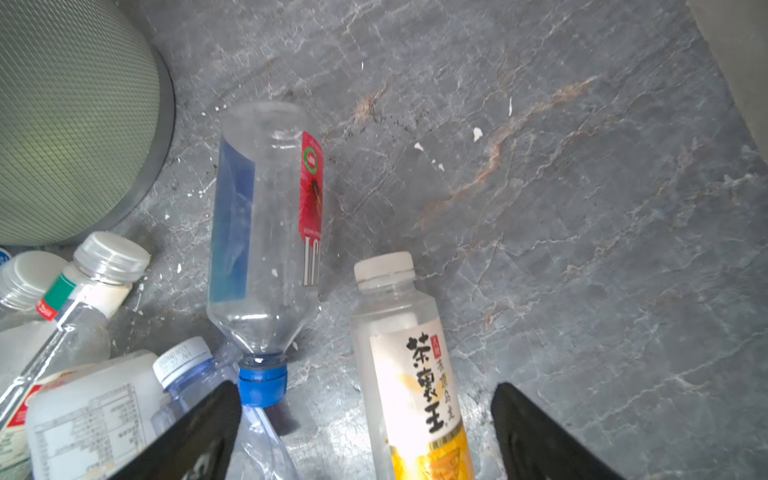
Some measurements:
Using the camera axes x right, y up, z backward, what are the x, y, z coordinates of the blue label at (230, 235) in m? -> (-0.081, 0.002, -0.161)
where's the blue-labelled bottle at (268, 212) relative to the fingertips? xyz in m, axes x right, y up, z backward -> (-0.058, 0.066, -0.067)
